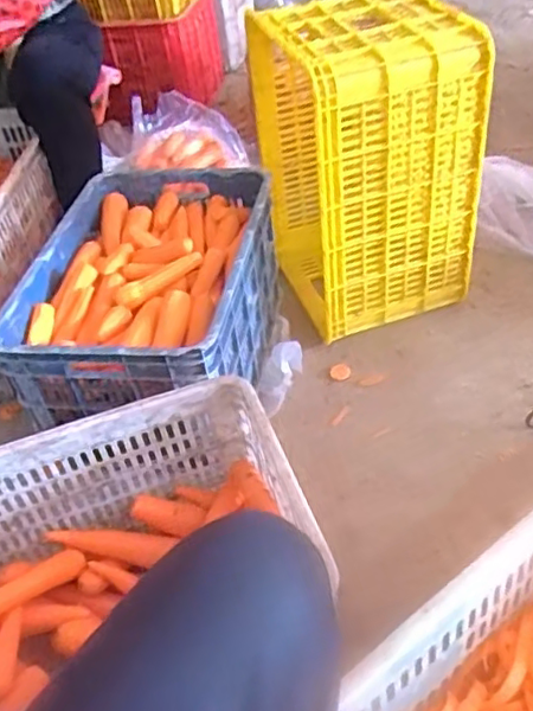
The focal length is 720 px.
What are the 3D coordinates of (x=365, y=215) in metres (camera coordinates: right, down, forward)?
(0.167, -0.237, 1.215)

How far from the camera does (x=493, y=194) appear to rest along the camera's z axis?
163.4cm

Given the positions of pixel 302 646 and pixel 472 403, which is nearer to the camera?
pixel 302 646

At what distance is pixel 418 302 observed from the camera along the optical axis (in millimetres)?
1389

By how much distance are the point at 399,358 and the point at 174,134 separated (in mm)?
764

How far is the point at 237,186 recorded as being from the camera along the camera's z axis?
4.569 ft

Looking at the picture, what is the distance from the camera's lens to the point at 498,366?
50.84 inches

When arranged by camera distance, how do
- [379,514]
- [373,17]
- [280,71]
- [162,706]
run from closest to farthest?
[162,706] < [379,514] < [373,17] < [280,71]

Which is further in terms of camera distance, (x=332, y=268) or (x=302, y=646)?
(x=332, y=268)

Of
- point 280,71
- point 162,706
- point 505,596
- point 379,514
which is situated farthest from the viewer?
point 280,71

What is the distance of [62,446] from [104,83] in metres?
1.191

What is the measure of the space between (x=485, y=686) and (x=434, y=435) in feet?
1.746

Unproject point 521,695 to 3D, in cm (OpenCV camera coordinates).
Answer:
(25.0, 33.2, 68.7)

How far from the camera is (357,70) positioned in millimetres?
1069

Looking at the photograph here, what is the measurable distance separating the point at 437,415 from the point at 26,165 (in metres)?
0.957

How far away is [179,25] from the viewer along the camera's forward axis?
1.977 meters

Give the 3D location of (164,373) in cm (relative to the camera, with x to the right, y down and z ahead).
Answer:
(-14.8, 2.7, 104.0)

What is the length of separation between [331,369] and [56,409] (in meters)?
0.493

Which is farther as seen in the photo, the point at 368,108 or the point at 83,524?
the point at 368,108

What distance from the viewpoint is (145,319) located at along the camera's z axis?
46.25 inches

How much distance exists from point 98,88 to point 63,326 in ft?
2.875

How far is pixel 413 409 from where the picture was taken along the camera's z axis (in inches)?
48.43

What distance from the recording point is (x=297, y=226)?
160.7 centimetres
